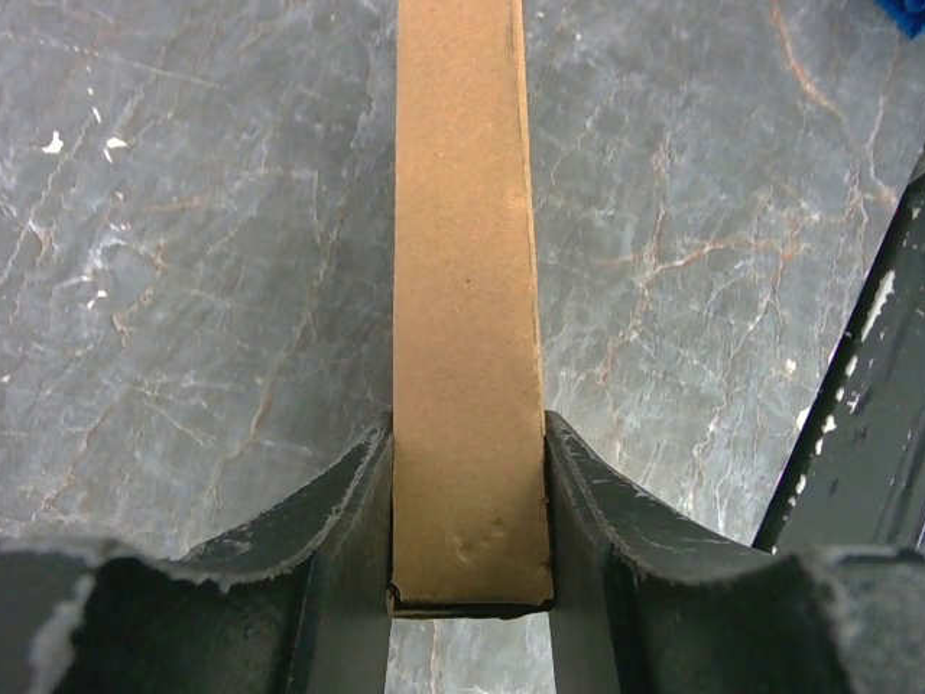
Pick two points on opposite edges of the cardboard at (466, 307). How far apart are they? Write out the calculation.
Actual span: about 3.1 cm
Edge pixels: (395, 307), (535, 307)
Span in pixels = 535 - 395 = 140 px
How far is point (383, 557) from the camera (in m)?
0.11
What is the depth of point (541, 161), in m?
0.31
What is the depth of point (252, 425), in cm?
25.0
